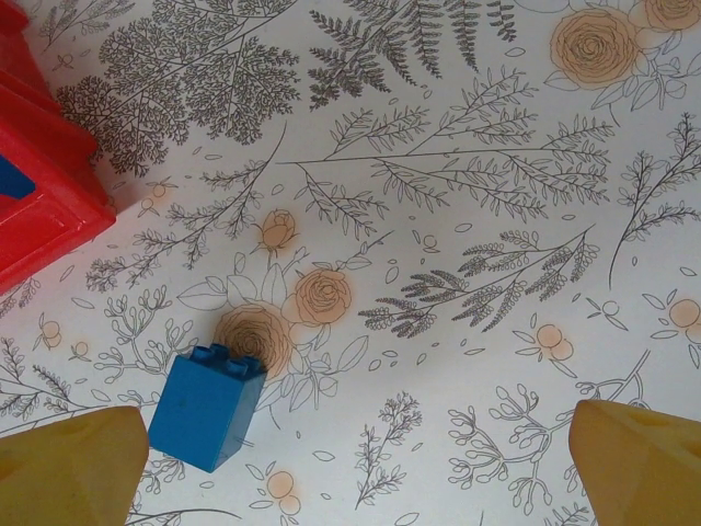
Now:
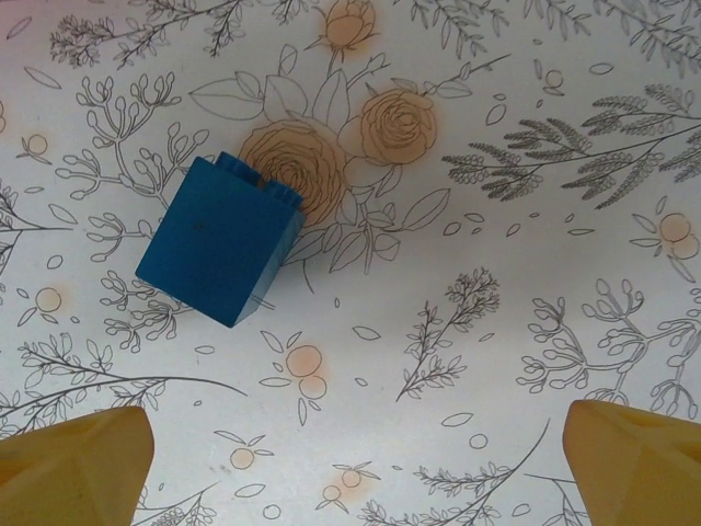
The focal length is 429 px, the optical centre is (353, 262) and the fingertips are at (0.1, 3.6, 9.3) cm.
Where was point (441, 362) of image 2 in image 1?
[385, 472]
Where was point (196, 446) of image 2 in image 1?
out of view
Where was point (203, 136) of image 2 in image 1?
[189, 325]
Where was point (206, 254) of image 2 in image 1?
[189, 423]
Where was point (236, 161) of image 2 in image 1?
[203, 351]
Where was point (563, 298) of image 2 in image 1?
[472, 406]
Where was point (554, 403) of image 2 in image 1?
[484, 496]
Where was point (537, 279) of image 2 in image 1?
[448, 394]
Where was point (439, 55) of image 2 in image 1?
[343, 240]
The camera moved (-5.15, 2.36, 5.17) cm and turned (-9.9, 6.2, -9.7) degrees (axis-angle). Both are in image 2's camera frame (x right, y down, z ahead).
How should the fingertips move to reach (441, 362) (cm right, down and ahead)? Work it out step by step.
In image 1: (385, 472)
Lens distortion: small
Corrected for the turn = (385, 472) rotated by (9.9, -6.2, 9.7) degrees = (310, 385)
Parallax in x = 310 - 441 = -131 px
Pixels from centre = 310 - 353 = -43 px
Depth = (focal length × move right - pixels from centre × move ahead) / parallax = (429 × (-5.15) - (-43) × 5.17) / (-131) = (-2209.35 - (-222.31)) / (-131) = -1987.04 / (-131) = 15.2 cm
Right of the camera = (x - centre x) × depth / focal length = (441 - 353) × 15.2 / 429 = 3.1 cm
Down from the camera = (y - centre y) × depth / focal length = (362 - 262) × 15.2 / 429 = 3.5 cm
From the fingertips = (right, down, depth) - fingertips = (3.1, 3.5, 15.2) - (0.1, 3.6, 9.3) = (3.0, -0.1, 5.9) cm
Between the fingers? no
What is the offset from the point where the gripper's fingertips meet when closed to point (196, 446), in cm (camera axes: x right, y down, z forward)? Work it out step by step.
In image 1: out of view, so can't triangulate
Estimated depth ≈ 15.4 cm
Right of the camera = (x - centre x) × depth / focal length = (196 - 353) × 15.4 / 429 = -5.6 cm
Down from the camera = (y - centre y) × depth / focal length = (446 - 262) × 15.4 / 429 = 6.6 cm
From the fingertips = (right, down, depth) - fingertips = (-5.6, 6.6, 15.4) - (0.1, 3.6, 9.3) = (-5.7, 3.0, 6.1) cm
Between the fingers? no
